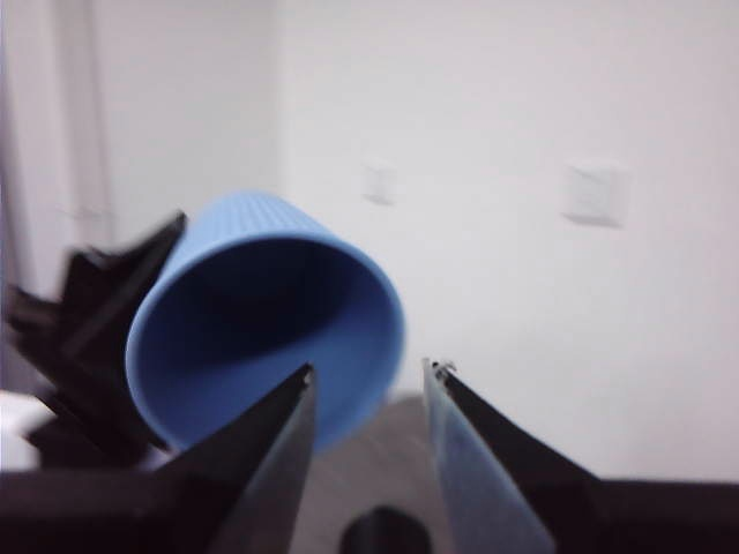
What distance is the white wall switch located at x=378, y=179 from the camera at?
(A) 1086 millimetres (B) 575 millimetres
A
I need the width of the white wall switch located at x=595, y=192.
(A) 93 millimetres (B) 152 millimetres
A
